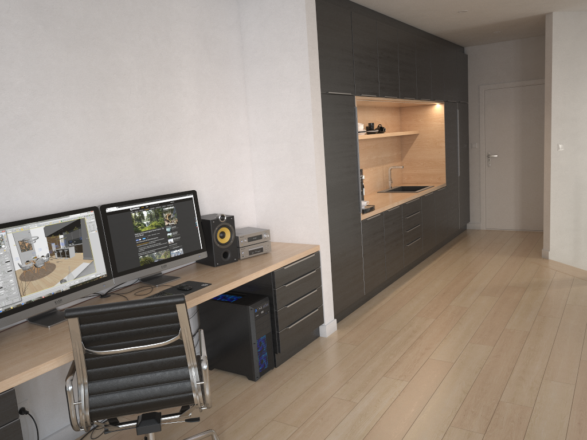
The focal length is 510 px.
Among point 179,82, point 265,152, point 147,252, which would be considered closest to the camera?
point 147,252

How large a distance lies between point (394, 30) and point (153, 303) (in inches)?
161

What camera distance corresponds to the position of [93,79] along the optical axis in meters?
2.90

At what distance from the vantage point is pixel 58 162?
273 centimetres

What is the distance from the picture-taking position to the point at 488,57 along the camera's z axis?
7268 mm

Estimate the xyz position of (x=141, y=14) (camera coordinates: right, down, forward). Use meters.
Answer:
(-0.95, -1.28, 3.17)

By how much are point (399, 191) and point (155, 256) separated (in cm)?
415

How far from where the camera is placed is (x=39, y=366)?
2.05 m

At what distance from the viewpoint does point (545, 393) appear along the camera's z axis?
2.98 m

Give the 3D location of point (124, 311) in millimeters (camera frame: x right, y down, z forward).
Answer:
(-681, 368, 2044)

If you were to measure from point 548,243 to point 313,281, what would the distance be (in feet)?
11.1

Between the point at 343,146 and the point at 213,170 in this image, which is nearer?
the point at 213,170

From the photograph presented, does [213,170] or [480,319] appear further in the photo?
[480,319]

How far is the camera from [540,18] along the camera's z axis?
18.7ft

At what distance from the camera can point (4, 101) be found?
248 cm

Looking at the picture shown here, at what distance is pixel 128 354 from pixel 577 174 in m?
5.42

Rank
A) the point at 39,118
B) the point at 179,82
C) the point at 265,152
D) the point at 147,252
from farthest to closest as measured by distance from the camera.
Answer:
the point at 265,152 → the point at 179,82 → the point at 147,252 → the point at 39,118

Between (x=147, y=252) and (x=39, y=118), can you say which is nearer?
(x=39, y=118)

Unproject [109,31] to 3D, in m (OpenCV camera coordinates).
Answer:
(-1.08, -1.11, 2.98)

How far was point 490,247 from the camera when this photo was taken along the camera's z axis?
21.5 feet

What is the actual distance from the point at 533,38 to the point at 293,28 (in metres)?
4.70

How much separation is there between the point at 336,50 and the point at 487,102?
4154mm

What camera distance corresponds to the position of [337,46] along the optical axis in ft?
13.4
